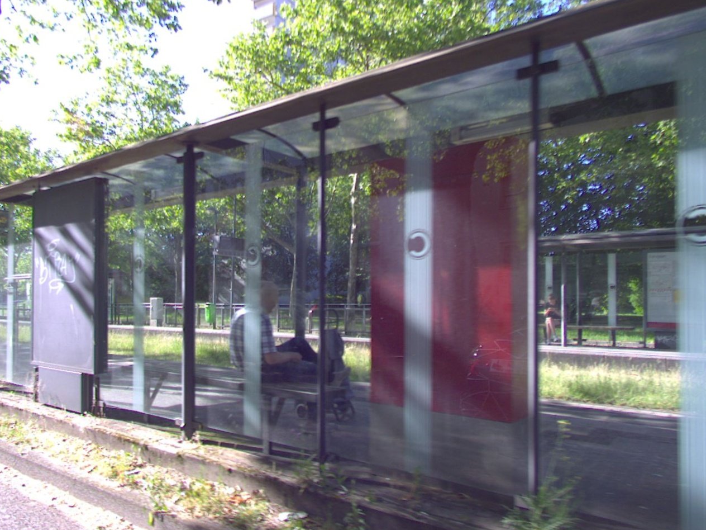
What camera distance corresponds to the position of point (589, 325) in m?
14.3

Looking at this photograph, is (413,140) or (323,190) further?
(323,190)

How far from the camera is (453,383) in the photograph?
9.09 metres

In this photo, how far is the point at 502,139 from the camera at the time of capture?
3.14 meters

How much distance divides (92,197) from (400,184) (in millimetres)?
3141

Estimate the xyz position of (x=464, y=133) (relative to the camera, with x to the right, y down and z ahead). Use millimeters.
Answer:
(594, -692, 3176)

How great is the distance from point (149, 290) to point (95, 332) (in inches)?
33.4

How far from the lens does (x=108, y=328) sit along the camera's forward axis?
515cm

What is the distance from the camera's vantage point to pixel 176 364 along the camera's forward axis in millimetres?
8774

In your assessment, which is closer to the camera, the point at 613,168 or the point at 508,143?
the point at 508,143

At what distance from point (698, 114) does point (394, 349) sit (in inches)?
73.4

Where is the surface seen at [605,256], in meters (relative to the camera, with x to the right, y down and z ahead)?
(14.35, -0.44, 34.32)

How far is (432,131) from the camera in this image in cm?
324

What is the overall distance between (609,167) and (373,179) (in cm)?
2237

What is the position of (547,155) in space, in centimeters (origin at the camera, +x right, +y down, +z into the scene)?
(91, -50, 282)

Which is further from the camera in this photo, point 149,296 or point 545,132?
point 149,296

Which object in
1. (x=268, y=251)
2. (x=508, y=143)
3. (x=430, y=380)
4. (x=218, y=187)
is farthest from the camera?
(x=430, y=380)

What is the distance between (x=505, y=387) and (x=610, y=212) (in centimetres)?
3769

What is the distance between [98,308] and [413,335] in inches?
128

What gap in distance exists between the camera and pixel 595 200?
34703 millimetres

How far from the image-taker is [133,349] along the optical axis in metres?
4.72

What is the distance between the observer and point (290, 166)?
5293mm

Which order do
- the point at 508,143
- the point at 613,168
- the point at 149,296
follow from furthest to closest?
the point at 613,168 → the point at 149,296 → the point at 508,143
